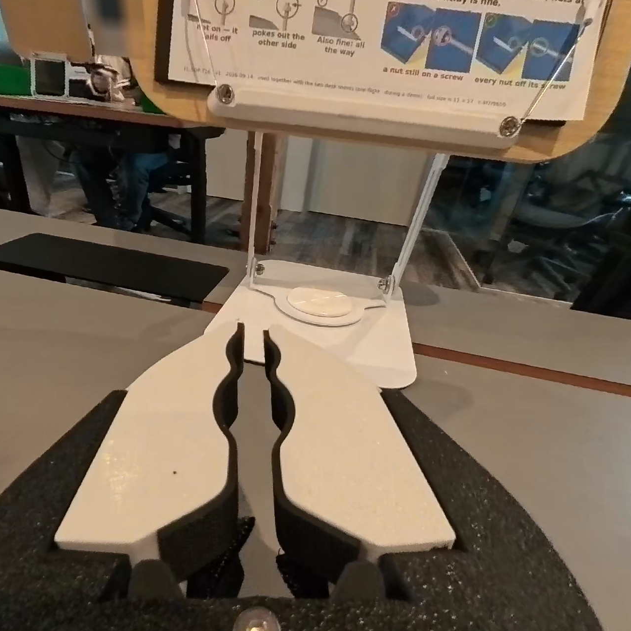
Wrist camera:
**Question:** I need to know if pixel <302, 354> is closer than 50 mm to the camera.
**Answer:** No.

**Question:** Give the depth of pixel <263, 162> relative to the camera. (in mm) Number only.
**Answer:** 2358

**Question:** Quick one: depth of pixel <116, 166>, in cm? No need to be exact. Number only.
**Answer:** 199

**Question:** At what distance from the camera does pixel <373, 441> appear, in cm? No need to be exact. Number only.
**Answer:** 8

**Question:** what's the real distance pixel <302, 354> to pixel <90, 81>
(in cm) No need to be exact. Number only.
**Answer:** 206

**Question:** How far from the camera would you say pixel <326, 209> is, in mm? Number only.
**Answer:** 3830

